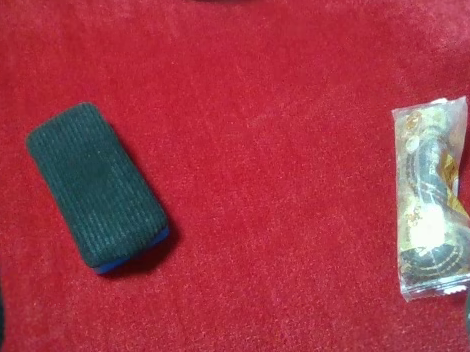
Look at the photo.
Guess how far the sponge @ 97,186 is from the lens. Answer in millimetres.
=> 381 mm
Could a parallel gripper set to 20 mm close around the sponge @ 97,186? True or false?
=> False
